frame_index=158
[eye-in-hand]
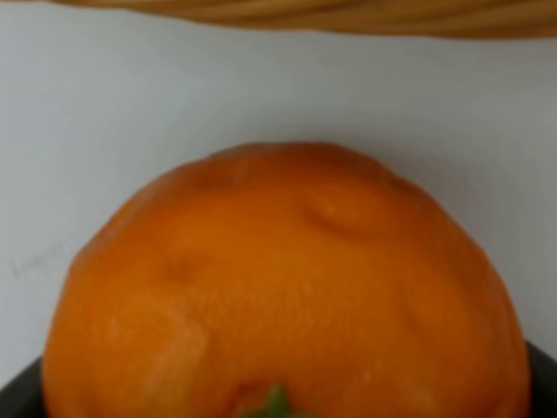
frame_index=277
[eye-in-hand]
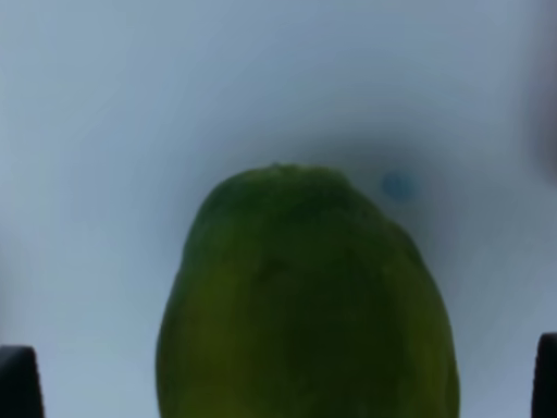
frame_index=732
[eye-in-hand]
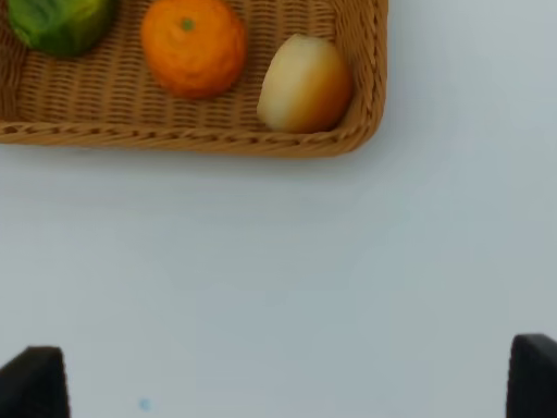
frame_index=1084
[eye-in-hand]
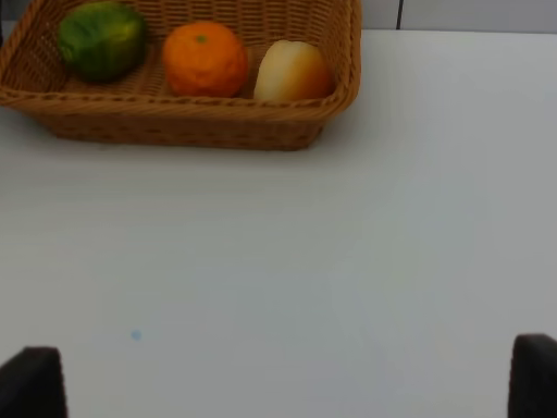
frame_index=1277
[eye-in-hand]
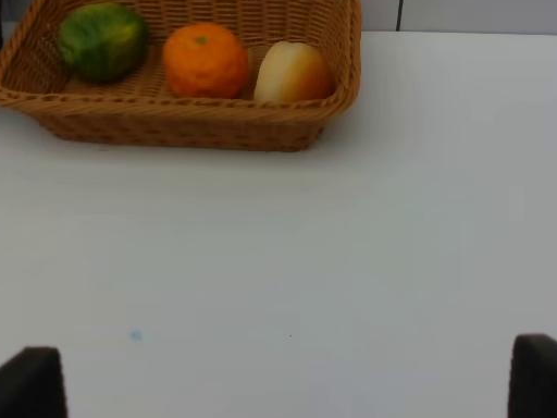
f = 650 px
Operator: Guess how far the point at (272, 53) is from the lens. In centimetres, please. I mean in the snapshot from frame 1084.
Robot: 50.8 cm
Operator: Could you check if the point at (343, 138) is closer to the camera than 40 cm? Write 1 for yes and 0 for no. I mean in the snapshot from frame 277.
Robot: 1
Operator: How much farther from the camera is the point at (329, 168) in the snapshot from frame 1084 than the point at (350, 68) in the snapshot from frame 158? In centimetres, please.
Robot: 39.3 cm
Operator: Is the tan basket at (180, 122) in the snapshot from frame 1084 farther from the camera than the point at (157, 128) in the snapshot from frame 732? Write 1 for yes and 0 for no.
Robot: 1
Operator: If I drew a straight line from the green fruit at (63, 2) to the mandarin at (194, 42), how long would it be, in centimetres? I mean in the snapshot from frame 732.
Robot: 9.6 cm
